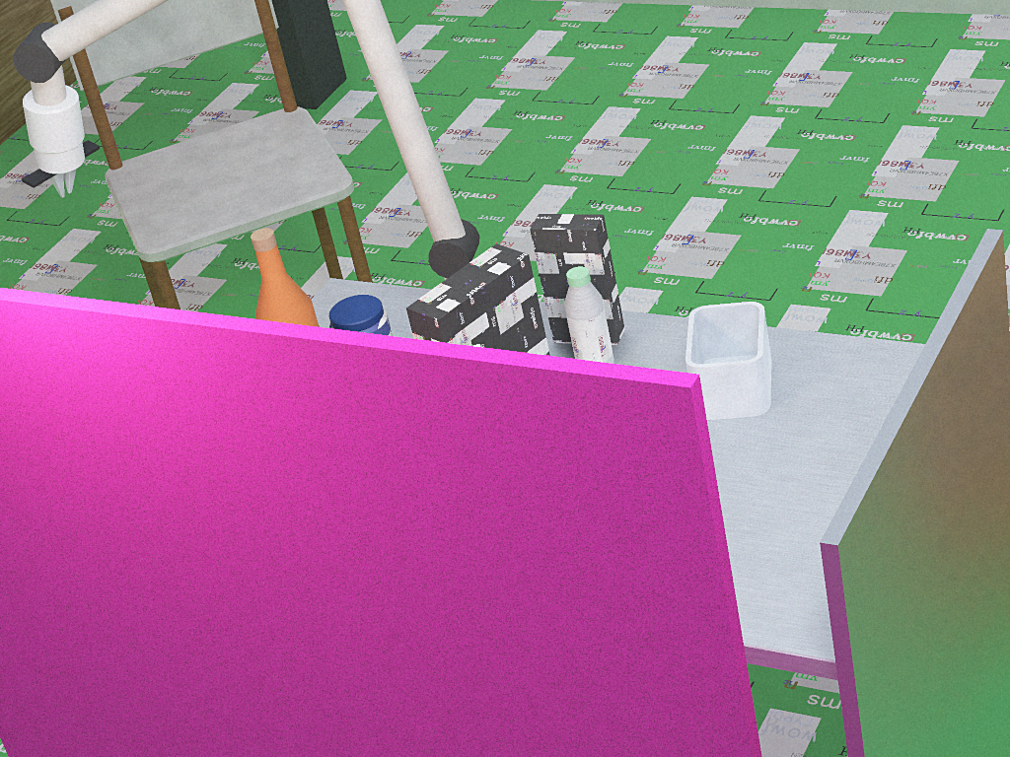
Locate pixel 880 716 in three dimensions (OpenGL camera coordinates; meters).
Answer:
(0.424, -0.381, -2.440)

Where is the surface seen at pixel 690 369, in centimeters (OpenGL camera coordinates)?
(23.4, 1.2, -272.1)

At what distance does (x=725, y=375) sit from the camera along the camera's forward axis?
106.81 inches

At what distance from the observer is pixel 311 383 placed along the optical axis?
80.53 inches

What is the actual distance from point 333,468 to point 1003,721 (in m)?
1.267

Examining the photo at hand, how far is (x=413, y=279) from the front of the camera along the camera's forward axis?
4753mm

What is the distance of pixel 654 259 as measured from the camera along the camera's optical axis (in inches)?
182.49

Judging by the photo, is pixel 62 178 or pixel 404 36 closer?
pixel 62 178

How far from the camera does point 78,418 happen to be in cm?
223.8

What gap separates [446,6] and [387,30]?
10.488ft

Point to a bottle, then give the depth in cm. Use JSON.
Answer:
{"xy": [587, 318], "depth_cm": 283.8}

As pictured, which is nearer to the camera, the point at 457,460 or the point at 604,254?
the point at 457,460

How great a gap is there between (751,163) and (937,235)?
553 mm

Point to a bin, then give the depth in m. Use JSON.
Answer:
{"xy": [731, 343], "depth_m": 2.846}

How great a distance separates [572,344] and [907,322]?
1.554 m

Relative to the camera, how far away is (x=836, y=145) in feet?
16.049

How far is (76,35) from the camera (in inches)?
111.50

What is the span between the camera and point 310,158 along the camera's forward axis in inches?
169.71

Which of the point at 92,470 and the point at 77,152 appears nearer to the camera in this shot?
the point at 92,470
